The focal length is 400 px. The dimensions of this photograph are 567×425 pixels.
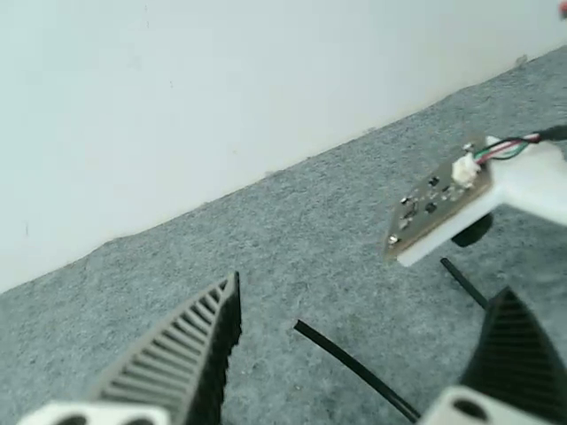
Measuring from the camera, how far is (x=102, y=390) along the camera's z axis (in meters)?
0.079

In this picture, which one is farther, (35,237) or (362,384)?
(35,237)

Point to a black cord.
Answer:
[354,367]

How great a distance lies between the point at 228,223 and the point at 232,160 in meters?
0.108

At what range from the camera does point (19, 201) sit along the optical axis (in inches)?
15.51

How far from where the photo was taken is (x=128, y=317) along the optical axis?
0.296 meters

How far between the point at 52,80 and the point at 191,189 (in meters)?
0.160

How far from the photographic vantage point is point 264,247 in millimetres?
305

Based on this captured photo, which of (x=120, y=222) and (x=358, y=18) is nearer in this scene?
(x=358, y=18)

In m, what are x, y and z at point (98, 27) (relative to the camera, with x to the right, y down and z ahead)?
(-0.151, -0.154, 0.334)

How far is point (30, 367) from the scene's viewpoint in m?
0.291

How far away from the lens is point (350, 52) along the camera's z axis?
39.5 centimetres

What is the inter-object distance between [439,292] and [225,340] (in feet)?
0.538

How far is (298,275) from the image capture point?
27.3 cm

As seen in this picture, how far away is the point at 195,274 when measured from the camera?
30.7cm

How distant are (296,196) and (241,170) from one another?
115 mm

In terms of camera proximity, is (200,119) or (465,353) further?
(200,119)

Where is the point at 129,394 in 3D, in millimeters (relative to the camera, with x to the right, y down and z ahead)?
(-30, 36, 79)
